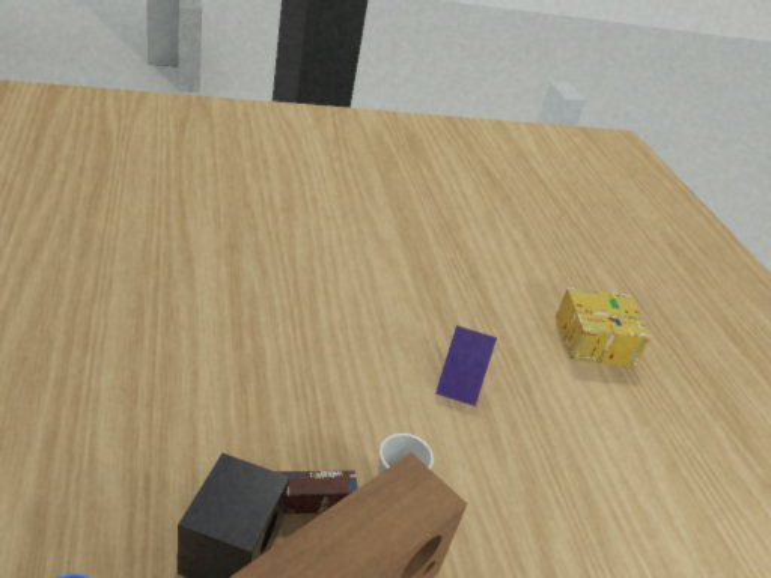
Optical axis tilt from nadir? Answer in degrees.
53

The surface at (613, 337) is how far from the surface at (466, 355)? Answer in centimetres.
18

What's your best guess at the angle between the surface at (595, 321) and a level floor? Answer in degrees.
2

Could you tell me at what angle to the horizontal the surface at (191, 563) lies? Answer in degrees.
90

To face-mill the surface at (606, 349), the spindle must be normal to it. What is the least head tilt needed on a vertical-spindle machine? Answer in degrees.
90

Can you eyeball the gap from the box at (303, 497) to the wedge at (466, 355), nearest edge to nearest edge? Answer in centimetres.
15

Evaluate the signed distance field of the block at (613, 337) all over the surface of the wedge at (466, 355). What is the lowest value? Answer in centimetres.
12

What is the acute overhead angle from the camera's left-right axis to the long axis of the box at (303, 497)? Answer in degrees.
9

